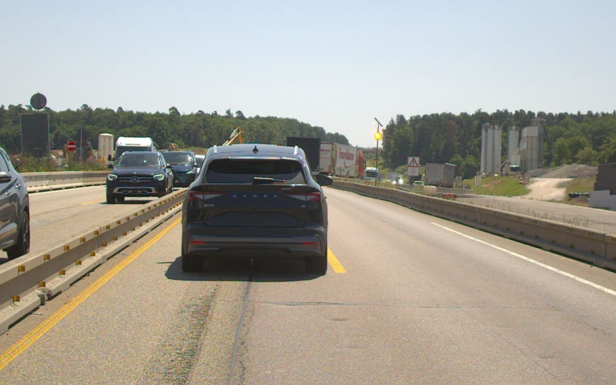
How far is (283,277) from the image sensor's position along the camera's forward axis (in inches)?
703

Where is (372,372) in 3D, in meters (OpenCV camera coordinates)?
(0.45, 1.24, 10.35)

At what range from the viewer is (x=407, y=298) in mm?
15763

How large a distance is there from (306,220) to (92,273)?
2.56 m

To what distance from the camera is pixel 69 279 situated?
52.2ft

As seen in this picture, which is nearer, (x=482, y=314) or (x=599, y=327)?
(x=599, y=327)

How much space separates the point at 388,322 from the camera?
44.6ft

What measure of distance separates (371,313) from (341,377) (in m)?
4.13

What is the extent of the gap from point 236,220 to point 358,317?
356 cm

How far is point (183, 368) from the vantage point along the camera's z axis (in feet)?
34.6

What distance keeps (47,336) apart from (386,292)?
17.1 ft

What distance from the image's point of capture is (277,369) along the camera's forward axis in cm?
1045

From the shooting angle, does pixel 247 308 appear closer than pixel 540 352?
No

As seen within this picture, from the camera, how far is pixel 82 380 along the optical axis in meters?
9.99

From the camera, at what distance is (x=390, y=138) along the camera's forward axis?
230 ft

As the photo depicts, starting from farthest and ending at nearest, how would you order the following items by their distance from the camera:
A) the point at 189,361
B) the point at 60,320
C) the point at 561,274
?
the point at 561,274 > the point at 60,320 > the point at 189,361

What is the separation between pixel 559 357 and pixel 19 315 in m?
4.52

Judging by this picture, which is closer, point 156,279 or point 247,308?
point 247,308

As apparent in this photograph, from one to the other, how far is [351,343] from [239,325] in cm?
148

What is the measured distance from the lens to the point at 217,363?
10.7 metres

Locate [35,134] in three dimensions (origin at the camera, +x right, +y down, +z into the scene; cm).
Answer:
(-1254, -266, 6802)

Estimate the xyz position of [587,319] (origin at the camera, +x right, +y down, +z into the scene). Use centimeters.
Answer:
(264, 119, 1408)

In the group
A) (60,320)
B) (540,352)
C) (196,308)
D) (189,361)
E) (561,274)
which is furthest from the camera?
(561,274)
